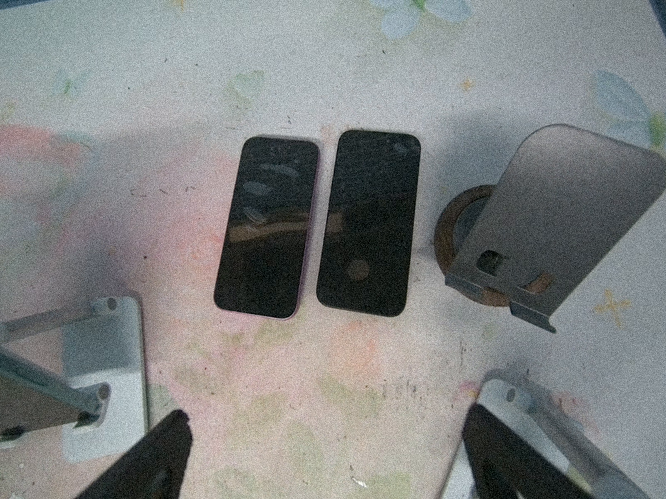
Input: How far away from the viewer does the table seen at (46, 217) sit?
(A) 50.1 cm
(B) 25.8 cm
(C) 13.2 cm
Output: B
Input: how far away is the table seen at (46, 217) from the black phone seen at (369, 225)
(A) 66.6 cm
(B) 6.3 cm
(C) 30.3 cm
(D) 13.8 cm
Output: C
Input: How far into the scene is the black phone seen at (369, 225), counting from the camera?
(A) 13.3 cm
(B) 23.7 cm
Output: B
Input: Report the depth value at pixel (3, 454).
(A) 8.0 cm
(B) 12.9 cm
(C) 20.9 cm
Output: C
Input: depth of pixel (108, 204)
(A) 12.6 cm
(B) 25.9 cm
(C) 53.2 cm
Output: B
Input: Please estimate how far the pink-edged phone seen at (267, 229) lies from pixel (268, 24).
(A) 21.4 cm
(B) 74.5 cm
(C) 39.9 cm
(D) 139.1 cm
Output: A
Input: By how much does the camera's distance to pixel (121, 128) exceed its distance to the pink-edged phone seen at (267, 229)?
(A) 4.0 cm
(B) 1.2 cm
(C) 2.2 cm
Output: A
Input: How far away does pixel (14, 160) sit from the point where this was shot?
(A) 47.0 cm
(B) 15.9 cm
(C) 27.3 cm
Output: C
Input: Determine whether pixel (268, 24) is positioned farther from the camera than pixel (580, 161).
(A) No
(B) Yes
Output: B
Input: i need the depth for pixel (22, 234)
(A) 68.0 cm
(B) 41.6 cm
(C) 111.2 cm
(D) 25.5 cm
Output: D
